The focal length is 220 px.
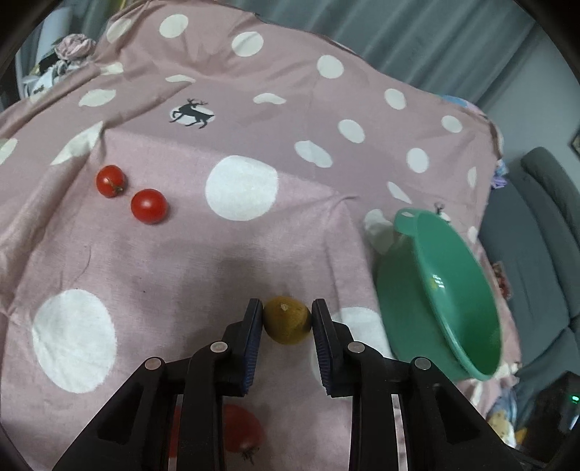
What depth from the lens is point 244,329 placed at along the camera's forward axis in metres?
0.090

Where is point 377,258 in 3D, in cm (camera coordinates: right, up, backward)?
(10.4, -1.3, -24.5)

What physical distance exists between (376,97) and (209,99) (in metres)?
0.410

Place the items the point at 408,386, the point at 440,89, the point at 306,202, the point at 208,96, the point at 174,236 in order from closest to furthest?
the point at 408,386 → the point at 174,236 → the point at 306,202 → the point at 208,96 → the point at 440,89

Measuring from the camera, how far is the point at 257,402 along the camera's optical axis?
0.116 meters

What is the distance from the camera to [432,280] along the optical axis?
0.272 m

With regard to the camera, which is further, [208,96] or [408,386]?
[208,96]

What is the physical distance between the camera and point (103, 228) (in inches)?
5.16

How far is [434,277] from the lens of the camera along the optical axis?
27.3 centimetres

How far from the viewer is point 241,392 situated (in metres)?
0.065

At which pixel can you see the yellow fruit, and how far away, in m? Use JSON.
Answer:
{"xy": [287, 324], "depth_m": 0.110}

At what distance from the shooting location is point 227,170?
0.195 meters

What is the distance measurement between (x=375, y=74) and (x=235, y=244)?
0.593m

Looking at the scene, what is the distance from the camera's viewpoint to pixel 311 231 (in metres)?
0.204

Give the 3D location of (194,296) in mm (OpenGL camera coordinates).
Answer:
(-64, -34, -141)

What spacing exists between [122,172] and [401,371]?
232 millimetres

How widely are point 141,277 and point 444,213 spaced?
640 mm

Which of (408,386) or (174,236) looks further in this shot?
(174,236)
